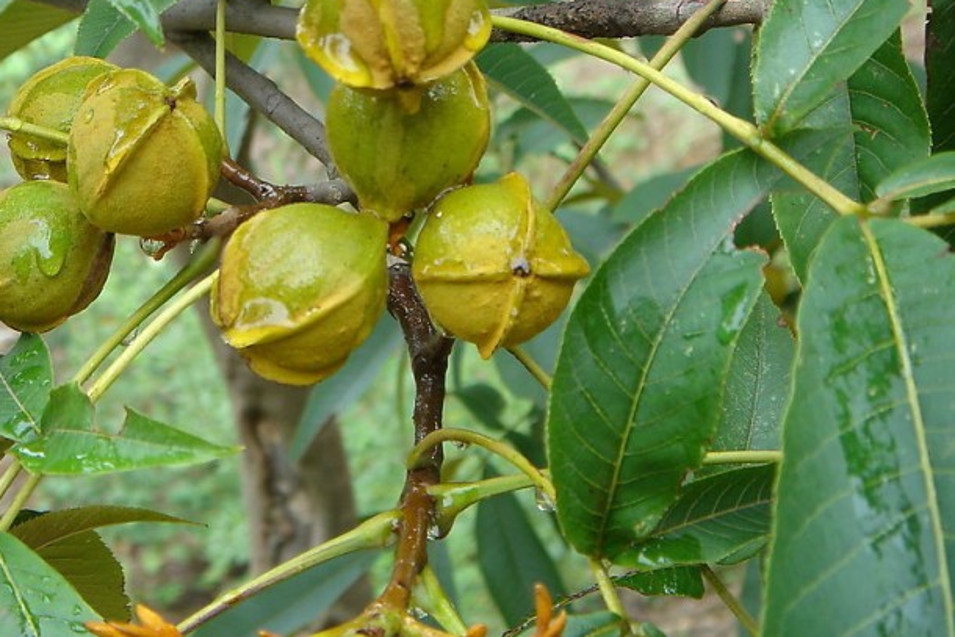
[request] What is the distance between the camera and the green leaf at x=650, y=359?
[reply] 32.9 centimeters
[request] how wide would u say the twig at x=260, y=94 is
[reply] 0.8 centimeters
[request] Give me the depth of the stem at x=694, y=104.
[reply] 35.4 centimeters
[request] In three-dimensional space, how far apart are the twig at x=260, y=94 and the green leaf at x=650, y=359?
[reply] 14.7 centimeters
